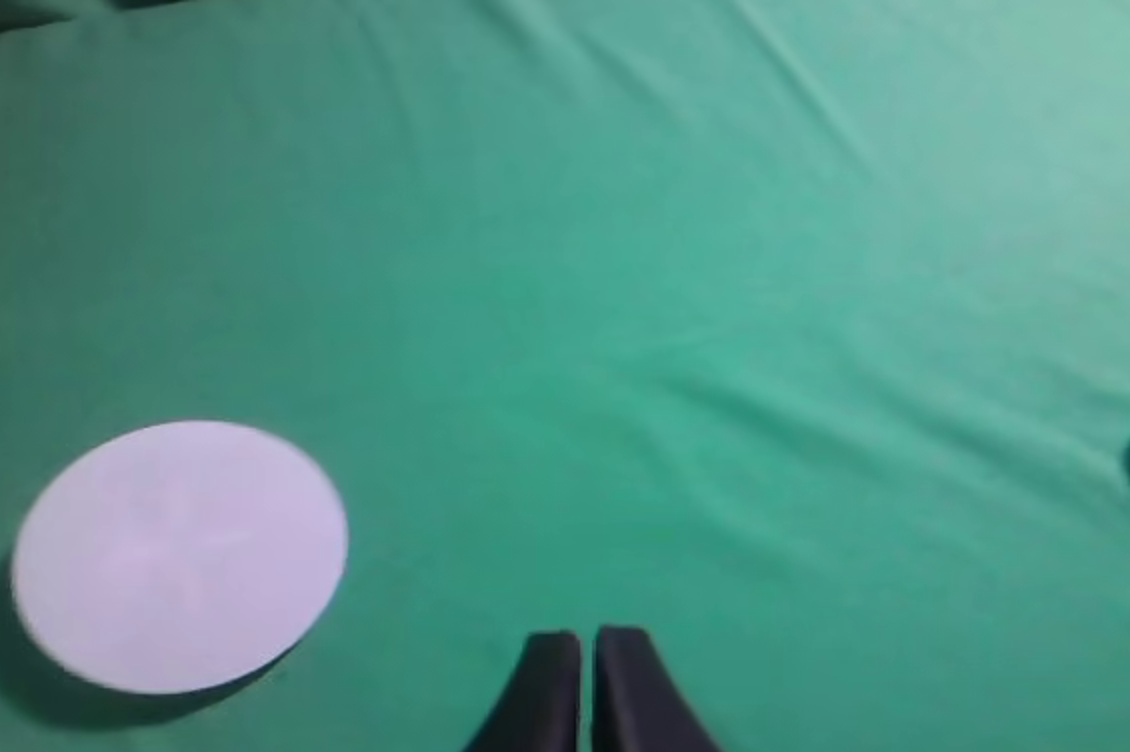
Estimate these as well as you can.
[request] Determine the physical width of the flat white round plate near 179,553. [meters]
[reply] I'd put it at 0.122 meters.
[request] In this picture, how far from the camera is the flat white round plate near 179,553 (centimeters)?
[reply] 38.0 centimeters.
